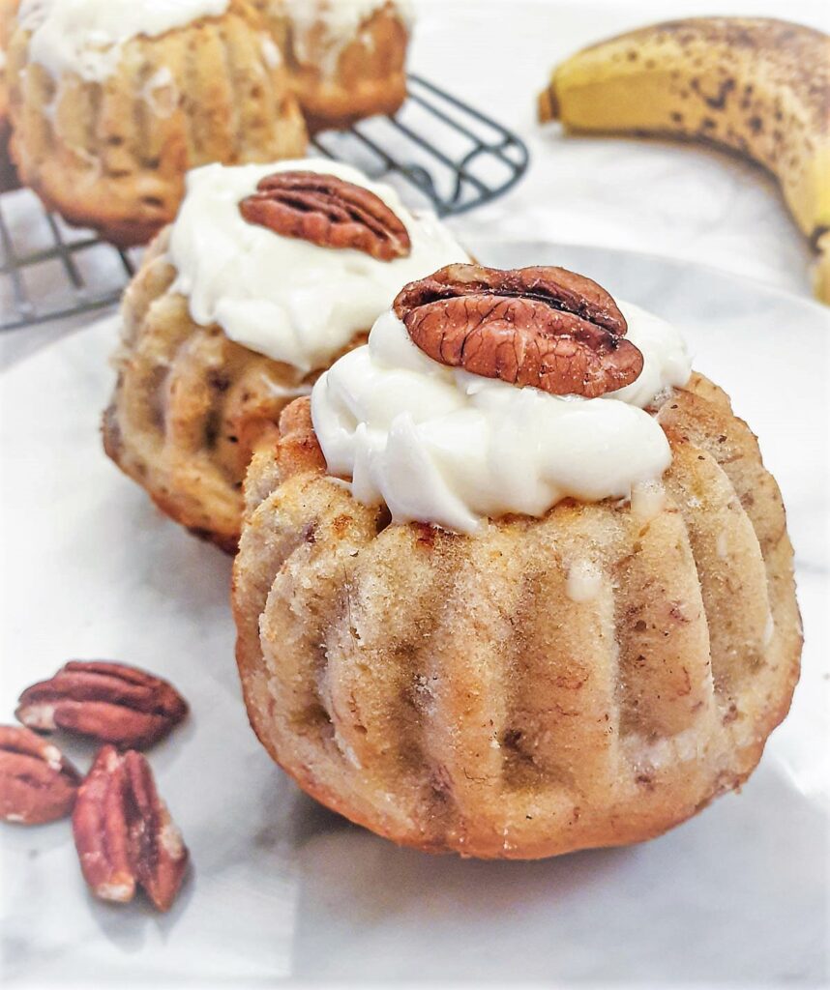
To grasp the mini bundt cake seen at column 514, row 574, the gripper must open about 63 mm.
The mini bundt cake seen at column 514, row 574 and the pecan half seen at column 523, row 328 sit about 28 mm from each other.
A ruler laid along the pecan half seen at column 523, row 328 would read about 29 mm.
Relative to the camera, the mini bundt cake seen at column 514, row 574 sits at a depth of 187 mm.
